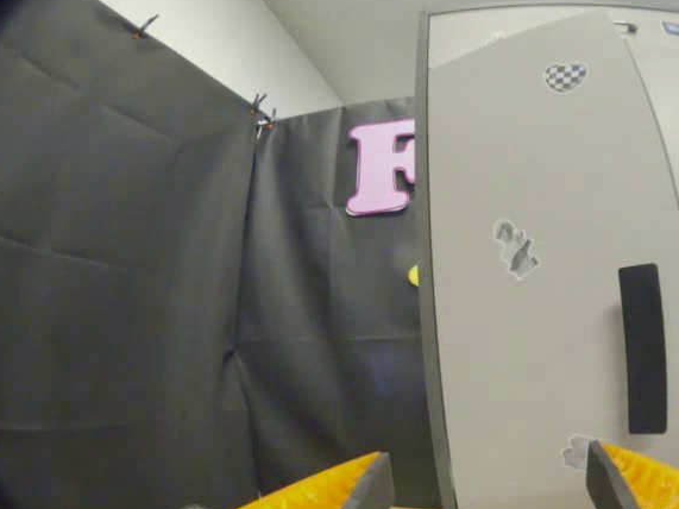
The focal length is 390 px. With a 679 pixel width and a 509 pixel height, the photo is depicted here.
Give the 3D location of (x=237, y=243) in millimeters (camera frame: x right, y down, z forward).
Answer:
(-364, -44, 1308)

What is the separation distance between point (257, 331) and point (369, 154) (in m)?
0.77

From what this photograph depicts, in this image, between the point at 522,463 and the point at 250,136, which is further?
the point at 250,136

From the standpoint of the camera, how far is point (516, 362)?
382 mm

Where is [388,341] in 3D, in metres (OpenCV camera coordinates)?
(0.131, 0.284, 1.066)

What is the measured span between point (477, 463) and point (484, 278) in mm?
268

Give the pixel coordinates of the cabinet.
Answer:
(561, 306)

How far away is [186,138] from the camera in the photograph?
1168mm

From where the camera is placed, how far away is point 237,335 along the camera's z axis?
120.5 cm

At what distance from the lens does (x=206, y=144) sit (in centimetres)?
125.3

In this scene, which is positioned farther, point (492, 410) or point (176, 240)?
point (176, 240)

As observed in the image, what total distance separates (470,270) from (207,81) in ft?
4.33

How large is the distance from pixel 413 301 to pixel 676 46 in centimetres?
96.5

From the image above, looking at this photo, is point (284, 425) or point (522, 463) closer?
point (522, 463)

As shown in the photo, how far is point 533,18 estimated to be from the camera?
0.47 metres

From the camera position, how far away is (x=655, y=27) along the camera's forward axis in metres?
0.36

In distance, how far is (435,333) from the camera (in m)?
0.45

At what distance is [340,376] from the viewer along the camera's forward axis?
42.34 inches
